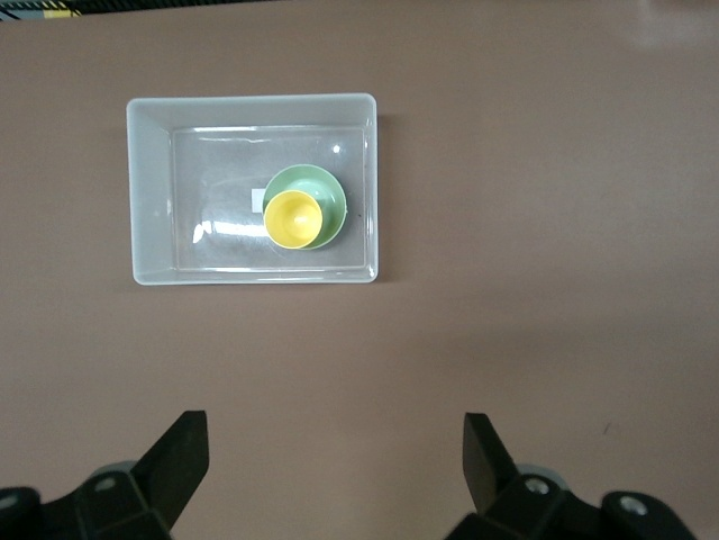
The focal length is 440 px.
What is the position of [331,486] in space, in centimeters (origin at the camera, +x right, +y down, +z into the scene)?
(-4.9, 33.3, 68.2)

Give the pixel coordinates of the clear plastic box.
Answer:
[152,191]

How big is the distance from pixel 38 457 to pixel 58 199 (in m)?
0.406

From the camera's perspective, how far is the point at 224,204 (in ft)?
2.157

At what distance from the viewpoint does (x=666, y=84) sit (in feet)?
2.104

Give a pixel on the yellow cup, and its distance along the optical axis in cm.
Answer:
(292,217), 58.9 cm

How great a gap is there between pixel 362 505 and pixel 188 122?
640mm

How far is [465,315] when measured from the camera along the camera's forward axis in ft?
2.178

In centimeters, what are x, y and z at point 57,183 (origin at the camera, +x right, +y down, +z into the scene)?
(-46.4, -13.8, 65.6)

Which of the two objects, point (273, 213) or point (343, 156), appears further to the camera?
point (343, 156)

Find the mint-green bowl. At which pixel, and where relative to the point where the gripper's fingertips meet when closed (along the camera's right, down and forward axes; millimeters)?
(322,187), offset (-50, -193, 486)

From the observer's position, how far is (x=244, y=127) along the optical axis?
25.55 inches

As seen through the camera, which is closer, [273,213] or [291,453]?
[273,213]

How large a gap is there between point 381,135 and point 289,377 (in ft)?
1.288

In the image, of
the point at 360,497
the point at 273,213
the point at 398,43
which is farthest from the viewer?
the point at 360,497

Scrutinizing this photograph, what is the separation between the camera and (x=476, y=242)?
0.657 metres

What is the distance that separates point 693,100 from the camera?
0.642m

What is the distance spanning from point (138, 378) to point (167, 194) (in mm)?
289

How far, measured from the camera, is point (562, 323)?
2.177ft

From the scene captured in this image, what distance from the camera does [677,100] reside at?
64.3 cm
